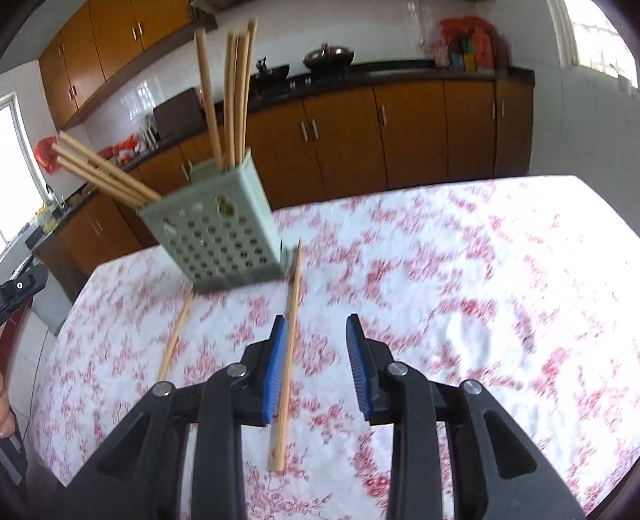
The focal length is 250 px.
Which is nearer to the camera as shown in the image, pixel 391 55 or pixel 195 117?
pixel 391 55

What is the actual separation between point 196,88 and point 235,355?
6.584ft

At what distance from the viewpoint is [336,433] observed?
0.516 ft

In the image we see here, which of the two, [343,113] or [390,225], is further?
[343,113]

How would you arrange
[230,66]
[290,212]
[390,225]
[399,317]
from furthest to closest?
[290,212], [390,225], [399,317], [230,66]

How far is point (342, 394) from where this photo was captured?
0.18m

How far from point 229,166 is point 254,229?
2.84 inches

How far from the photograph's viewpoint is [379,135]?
1.24 m

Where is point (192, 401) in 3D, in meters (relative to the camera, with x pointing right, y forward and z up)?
(-0.042, 0.065, -0.046)

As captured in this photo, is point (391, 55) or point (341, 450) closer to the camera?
point (341, 450)

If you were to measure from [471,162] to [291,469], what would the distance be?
172.7 centimetres

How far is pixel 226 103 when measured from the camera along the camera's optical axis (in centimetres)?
14.7

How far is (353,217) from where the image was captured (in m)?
0.36

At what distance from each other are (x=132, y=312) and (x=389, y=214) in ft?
1.40

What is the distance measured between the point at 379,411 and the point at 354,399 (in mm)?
129

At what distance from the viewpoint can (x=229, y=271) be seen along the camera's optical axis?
0.930 ft

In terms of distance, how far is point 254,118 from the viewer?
114.9 cm

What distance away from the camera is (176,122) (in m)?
1.50

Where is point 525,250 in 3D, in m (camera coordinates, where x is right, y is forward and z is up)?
(0.257, 0.237, 0.013)

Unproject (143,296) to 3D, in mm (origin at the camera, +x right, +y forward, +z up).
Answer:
(-286, 334, -59)

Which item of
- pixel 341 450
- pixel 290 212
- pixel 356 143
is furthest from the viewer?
pixel 356 143

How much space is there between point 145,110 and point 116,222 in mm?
978

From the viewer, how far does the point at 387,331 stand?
0.21 metres
